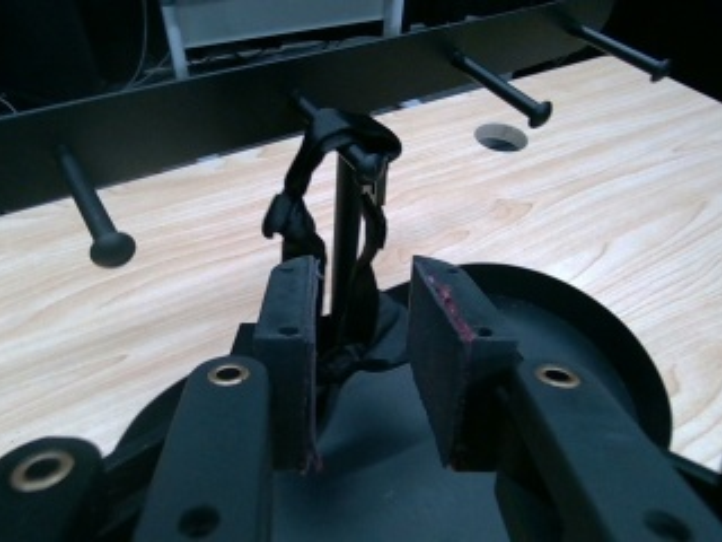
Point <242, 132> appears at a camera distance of 0.142 meters.
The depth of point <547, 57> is 0.210 meters.
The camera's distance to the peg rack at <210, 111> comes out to 0.131 meters.
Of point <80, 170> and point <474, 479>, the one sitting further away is point <474, 479>.
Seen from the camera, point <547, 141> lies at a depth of 0.481 meters.
